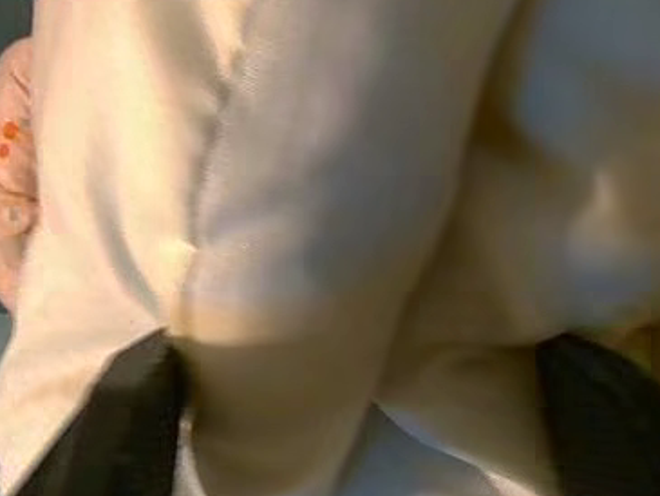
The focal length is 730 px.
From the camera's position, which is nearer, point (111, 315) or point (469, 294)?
point (469, 294)

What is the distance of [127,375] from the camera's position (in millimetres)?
87

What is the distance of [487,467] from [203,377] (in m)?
0.042

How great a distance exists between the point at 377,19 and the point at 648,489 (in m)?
0.057

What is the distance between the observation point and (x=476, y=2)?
7.4 cm

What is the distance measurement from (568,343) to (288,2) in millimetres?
58

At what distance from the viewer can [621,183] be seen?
89mm

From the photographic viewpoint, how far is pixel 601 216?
0.091 meters

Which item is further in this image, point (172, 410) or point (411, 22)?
point (172, 410)

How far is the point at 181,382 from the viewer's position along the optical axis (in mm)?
96

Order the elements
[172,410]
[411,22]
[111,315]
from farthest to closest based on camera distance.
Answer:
[111,315], [172,410], [411,22]

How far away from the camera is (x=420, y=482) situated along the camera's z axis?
0.109m

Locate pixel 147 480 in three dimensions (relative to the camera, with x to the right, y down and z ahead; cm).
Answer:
(-2.1, 2.7, 8.4)

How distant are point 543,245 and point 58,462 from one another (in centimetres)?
6.2

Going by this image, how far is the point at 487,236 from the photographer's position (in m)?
0.093

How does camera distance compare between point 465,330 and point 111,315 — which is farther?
point 111,315

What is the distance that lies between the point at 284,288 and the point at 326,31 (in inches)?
1.20

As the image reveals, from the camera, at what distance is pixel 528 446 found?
0.337 feet

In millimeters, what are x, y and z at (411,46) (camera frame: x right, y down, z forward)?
(8, -20, 73)

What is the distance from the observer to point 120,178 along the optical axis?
103 mm

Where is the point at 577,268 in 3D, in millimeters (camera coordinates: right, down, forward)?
(31, 3, 94)

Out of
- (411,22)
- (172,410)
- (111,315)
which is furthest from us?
(111,315)
